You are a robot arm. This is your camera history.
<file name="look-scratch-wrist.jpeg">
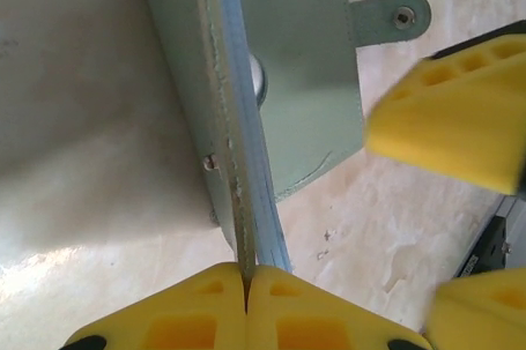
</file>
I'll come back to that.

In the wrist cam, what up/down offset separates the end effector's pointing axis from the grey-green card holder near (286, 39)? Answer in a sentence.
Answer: The vertical component of the grey-green card holder near (286, 39)'s offset from the gripper axis, in the wrist image, is 1.0 inches up.
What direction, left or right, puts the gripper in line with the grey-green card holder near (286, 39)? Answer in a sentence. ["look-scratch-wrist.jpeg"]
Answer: The grey-green card holder near (286, 39) lies to the gripper's right.
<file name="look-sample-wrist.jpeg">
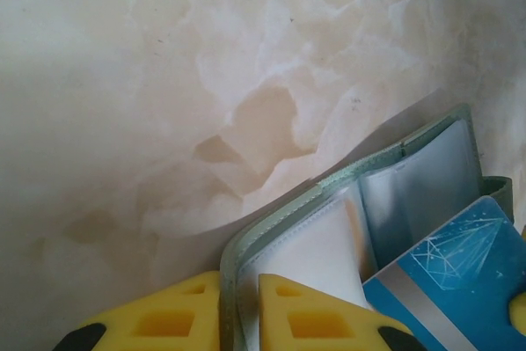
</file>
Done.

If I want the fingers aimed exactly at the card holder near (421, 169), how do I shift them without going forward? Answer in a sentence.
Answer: In the wrist camera view, aligning the jaws with the card holder near (421, 169) takes a move of 3.0 inches to the right and 0.2 inches up.
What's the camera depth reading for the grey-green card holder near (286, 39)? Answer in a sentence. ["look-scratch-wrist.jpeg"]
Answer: The grey-green card holder near (286, 39) lies at roughly 6.6 inches from the camera.
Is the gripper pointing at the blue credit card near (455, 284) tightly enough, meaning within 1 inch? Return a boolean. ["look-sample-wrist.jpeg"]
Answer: False
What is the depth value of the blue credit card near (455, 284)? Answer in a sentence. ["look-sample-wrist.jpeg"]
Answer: The distance between the lens and the blue credit card near (455, 284) is 4.9 inches.
